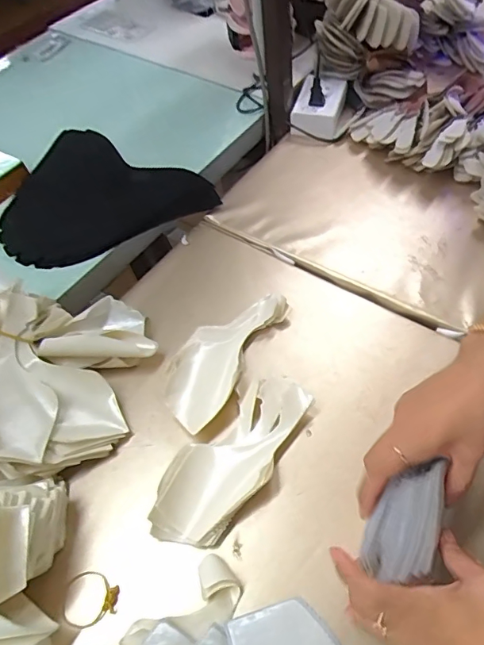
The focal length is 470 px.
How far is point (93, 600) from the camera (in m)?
0.410
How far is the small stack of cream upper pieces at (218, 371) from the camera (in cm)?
52.6
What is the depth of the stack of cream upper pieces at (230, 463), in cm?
46.6
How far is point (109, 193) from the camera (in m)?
0.627
